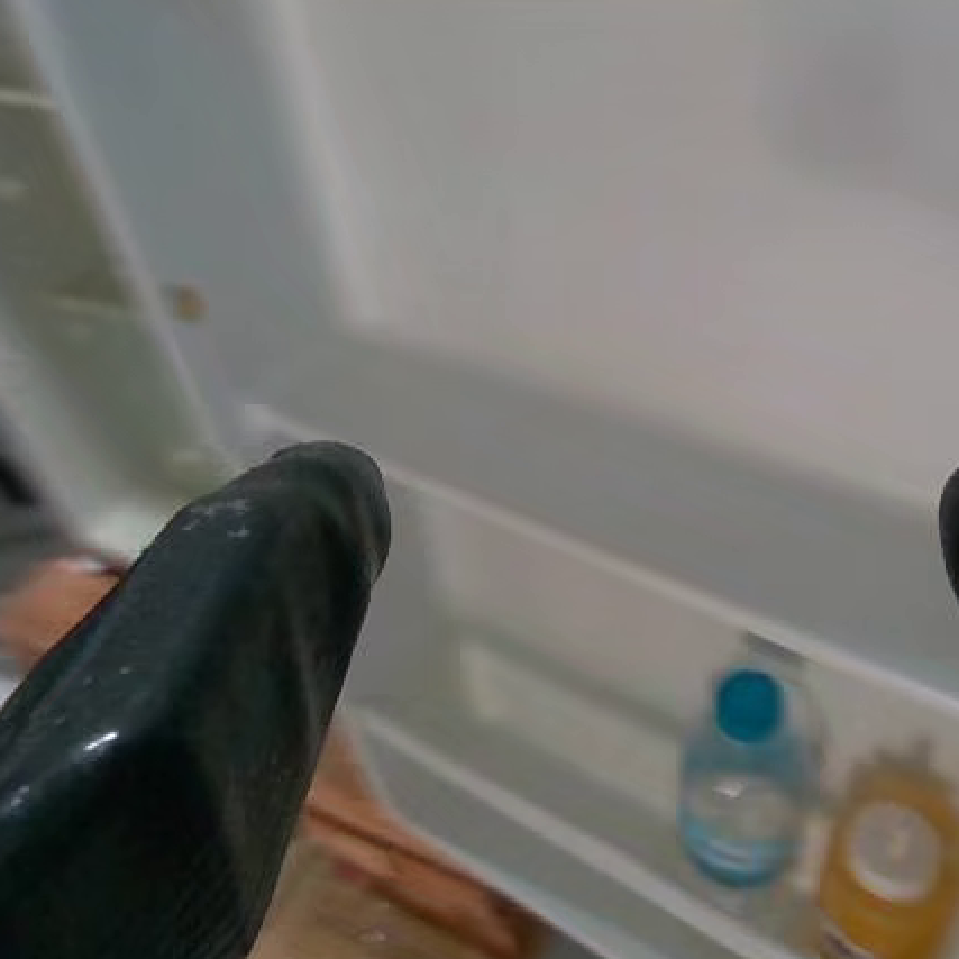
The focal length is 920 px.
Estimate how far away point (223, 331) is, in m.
0.378
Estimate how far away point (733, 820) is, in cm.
44.0
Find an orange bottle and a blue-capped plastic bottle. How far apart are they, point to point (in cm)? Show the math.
Orange bottle: at (897, 865), depth ≈ 38.7 cm
Blue-capped plastic bottle: at (746, 766), depth ≈ 41.9 cm
Gap in the image plane ≈ 6.7 cm
Depth gap = 41.9 − 38.7 = 3.2 cm
Straight-line distance = √(gap in the image plane² + depth gap²) = √(6.7² + 3.2²) = 7.4 cm
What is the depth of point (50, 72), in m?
0.300
